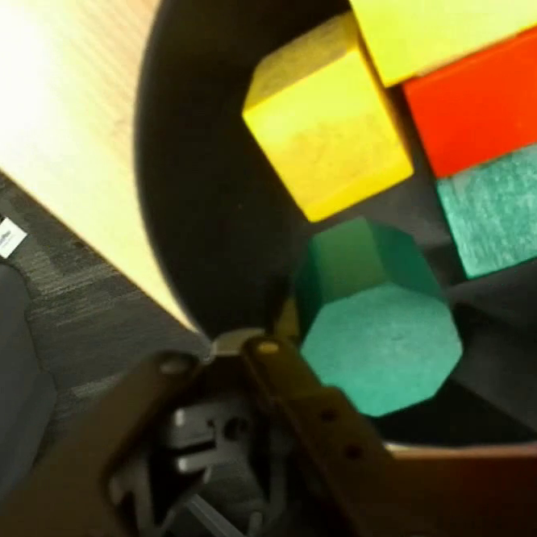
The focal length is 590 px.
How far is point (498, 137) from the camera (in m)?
0.149
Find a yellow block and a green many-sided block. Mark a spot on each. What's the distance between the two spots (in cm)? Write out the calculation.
Yellow block: pixel (319, 118), depth ~ 14.5 cm
Green many-sided block: pixel (380, 349), depth ~ 14.6 cm
Gap in the image plane ~ 5.9 cm
Depth gap = 14.6 - 14.5 = 0.1 cm
Total distance = sqrt(gap in the image plane**2 + depth gap**2) = sqrt(5.9**2 + 0.1**2) = 5.9 cm
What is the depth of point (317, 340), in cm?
14.5
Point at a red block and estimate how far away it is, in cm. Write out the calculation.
Pixel: (488, 103)
Edge pixels: (475, 54), (512, 150)
Size in the image = sqrt((512 - 475)**2 + (150 - 54)**2) = 103 px
Physical size ~ 2.6 cm
Depth = focal length * physical size / size in the image = 590 * 2.6 / 103 = 14.9 cm
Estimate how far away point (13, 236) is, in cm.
118.3
